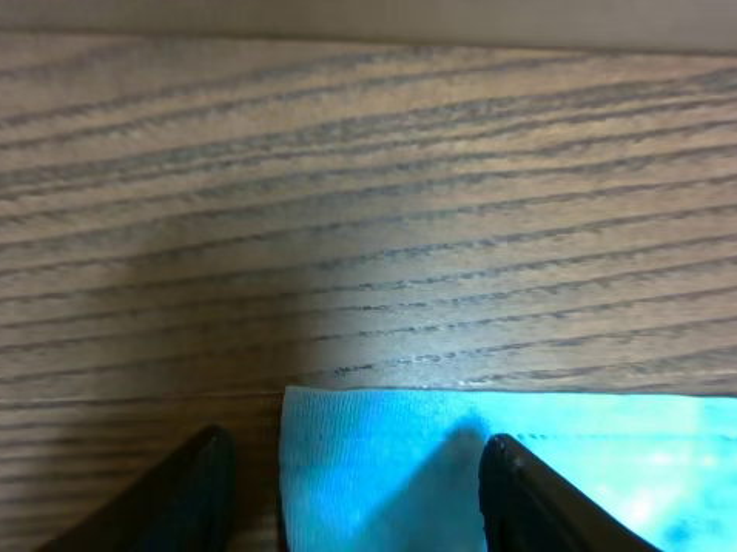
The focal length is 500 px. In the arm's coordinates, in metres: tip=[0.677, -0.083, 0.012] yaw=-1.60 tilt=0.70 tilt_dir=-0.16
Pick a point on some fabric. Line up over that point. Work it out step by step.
Fabric: at (720, 472)
Spot straight below the gripper: (351, 448)
Error right in the image ≈ 0.082 m
Error up in the image ≈ -0.006 m
Image right, in the arm's axes = (cos(yaw), sin(yaw)) = (cos(-1.60), sin(-1.60)) = (-0.029, -1.000)
Image up, in the arm's axes = (-sin(yaw), cos(yaw)) = (1.000, -0.029)
Move = error right × image right + error up × image up = 0.082 × (-0.029, -1.000) + (-0.006) × (1.000, -0.029) = (-0.008, -0.082) m
Goal = tip + move = (0.677, -0.083) + (-0.008, -0.082) = (0.669, -0.165) m
Length of the move = √((-0.008)² + (-0.082)²) = 0.082 m
Lined up to begin with (within 0.02 m)? 0.082 ≥ 0.02, so no
